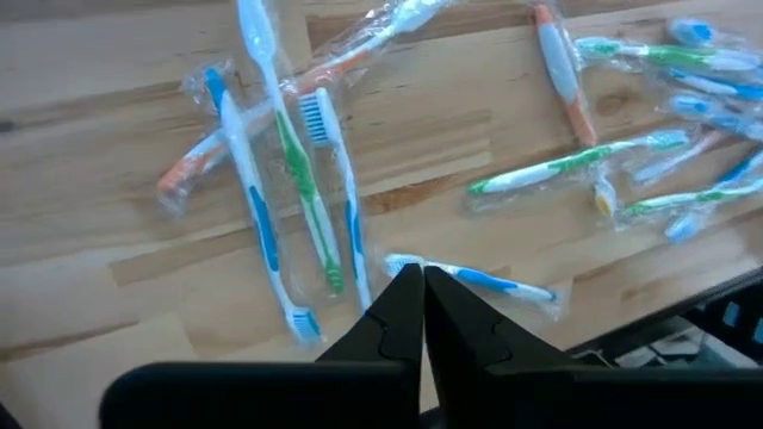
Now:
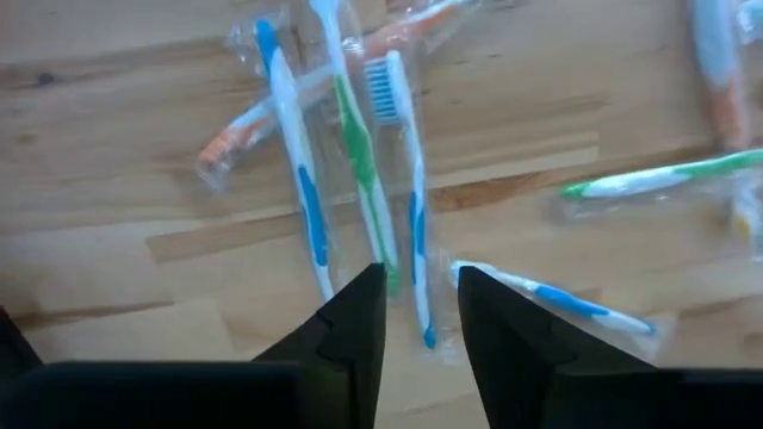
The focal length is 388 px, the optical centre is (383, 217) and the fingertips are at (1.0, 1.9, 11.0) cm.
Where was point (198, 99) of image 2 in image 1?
[155, 136]
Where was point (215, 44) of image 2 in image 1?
[169, 90]
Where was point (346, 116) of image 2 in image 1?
[287, 142]
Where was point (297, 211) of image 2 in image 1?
[249, 225]
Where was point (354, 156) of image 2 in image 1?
[296, 175]
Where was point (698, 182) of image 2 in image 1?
[567, 174]
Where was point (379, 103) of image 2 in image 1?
[313, 129]
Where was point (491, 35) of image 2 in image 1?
[398, 70]
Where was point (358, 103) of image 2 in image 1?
[296, 131]
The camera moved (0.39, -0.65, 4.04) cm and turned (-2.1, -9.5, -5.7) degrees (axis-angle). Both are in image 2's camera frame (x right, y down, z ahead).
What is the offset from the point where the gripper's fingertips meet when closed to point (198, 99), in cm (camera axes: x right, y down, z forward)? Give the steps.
Match in image 1: (155, 136)
Lens distortion: small
Corrected for the turn = (155, 136) rotated by (2.1, 9.5, 5.7) degrees = (242, 110)
Parallax in x = 242 − 198 = 44 px
Pixels from centre = 242 − 383 = -141 px
Depth = (focal length × move right − pixels from centre × move ahead) ÷ parallax = (388 × 0.39 − (-141) × 4.04) ÷ 44 = (151.32 − (-569.64)) ÷ 44 = 720.96 ÷ 44 = 16.4 cm
Right of the camera = (x − centre x) × depth ÷ focal length = (198 − 383) × 16.4 ÷ 388 = -7.8 cm
Down from the camera = (y − centre y) × depth ÷ focal length = (99 − 217) × 16.4 ÷ 388 = -5.0 cm
From the fingertips = (right, down, depth) − fingertips = (-7.8, -5.0, 16.4) − (1.0, 1.9, 11.0) = (-8.8, -6.9, 5.4) cm
If I closed now, would that point be between the fingertips? no
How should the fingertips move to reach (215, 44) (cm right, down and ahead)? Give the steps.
Match in image 1: (169, 90)
Lens distortion: small
Corrected for the turn = (169, 90) rotated by (2.1, 9.5, 5.7) degrees = (257, 67)
Parallax in x = 257 − 215 = 42 px
Pixels from centre = 257 − 383 = -126 px
Depth = (focal length × move right − pixels from centre × move ahead) ÷ parallax = (388 × 0.39 − (-126) × 4.04) ÷ 42 = (151.32 − (-509.04)) ÷ 42 = 660.36 ÷ 42 = 15.7 cm
Right of the camera = (x − centre x) × depth ÷ focal length = (215 − 383) × 15.7 ÷ 388 = -6.8 cm
Down from the camera = (y − centre y) × depth ÷ focal length = (44 − 217) × 15.7 ÷ 388 = -7.0 cm
From the fingertips = (right, down, depth) − fingertips = (-6.8, -7.0, 15.7) − (1.0, 1.9, 11.0) = (-7.8, -8.9, 4.7) cm
If I closed now, would that point be between the fingertips? no
